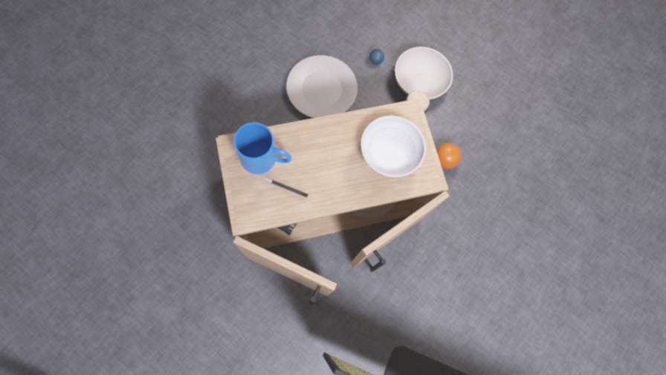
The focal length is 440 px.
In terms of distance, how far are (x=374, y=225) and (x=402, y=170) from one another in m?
0.25

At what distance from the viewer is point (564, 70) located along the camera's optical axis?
130.7cm

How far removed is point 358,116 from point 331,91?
292 millimetres

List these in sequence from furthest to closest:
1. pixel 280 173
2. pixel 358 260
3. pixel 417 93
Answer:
1. pixel 417 93
2. pixel 358 260
3. pixel 280 173

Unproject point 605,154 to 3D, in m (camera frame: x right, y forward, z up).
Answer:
(0.760, 1.238, 0.092)

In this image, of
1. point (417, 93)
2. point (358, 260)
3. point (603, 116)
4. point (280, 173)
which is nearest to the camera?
point (280, 173)

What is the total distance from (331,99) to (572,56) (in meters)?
0.74

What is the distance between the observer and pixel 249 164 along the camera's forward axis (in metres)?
0.86

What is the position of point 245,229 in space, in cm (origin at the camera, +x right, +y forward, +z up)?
(-17.3, 87.8, -8.3)

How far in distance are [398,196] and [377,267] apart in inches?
6.77

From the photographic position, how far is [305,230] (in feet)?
3.63

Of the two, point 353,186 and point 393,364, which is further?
point 393,364

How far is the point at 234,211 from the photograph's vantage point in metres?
0.89

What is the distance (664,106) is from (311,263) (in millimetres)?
1123

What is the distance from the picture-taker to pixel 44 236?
1069mm

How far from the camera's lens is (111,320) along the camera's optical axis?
102.6 centimetres

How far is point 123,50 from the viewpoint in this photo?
1.23 metres

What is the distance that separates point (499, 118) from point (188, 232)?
893mm

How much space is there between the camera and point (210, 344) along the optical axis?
102.6 cm

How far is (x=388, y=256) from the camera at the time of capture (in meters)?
1.11

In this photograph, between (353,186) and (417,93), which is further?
(417,93)

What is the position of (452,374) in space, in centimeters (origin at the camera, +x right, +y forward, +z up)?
(27.9, 103.5, -43.6)

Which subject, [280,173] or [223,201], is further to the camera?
[223,201]
